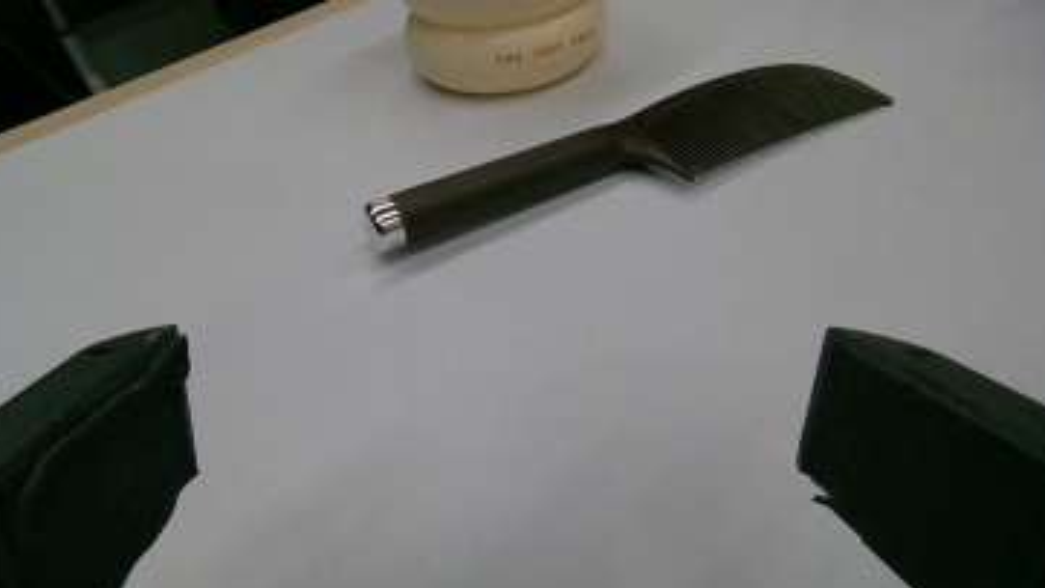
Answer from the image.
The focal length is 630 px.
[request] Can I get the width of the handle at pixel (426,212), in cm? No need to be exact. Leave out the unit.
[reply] 2
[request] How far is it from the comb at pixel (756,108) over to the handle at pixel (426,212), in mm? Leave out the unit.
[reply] 147
